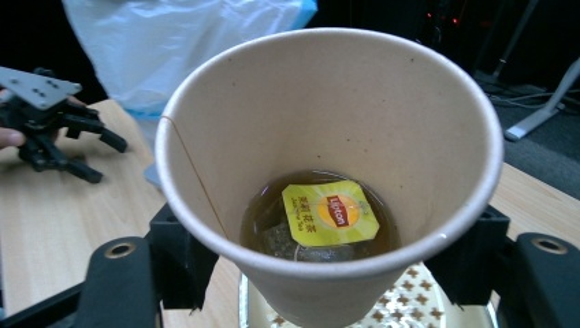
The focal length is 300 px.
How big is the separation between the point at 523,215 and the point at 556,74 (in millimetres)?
1936

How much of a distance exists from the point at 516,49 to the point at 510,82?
206mm

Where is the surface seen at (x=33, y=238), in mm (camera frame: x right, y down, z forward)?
(-302, 87, 348)

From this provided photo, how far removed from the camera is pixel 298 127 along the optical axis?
0.372 feet

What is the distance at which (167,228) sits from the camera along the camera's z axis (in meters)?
0.067

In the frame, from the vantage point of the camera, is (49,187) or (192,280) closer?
(192,280)

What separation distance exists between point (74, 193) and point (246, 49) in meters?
0.426

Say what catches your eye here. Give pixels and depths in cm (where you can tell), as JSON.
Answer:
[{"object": "cup", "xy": [328, 115], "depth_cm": 10.8}, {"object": "yellow tag", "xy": [331, 211]}]

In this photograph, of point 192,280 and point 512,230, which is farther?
point 512,230

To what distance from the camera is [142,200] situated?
0.391 m

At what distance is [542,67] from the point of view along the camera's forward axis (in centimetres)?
173.6

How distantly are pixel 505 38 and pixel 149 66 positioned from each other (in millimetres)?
2194

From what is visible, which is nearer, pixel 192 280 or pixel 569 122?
pixel 192 280

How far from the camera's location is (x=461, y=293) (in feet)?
0.245

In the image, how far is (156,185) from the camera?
14.69 inches

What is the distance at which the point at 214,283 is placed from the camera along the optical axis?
1.008ft

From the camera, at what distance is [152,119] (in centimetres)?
31.6

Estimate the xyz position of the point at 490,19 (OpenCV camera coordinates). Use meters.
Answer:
(1.178, -0.849, 1.719)
